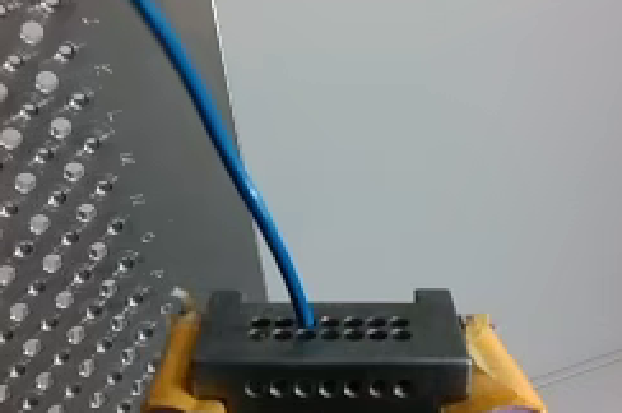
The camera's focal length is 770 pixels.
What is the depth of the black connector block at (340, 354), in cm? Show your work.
Actual size ≈ 4.0 cm
Edge pixels: (192, 354), (467, 354)
Size in the image = 467 − 192 = 275 px
Distance = focal length × actual size ÷ size in the image = 770 × 4.0 ÷ 275 = 11.2 cm
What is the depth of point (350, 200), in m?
1.135
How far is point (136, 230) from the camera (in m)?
0.351
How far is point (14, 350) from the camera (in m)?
0.357
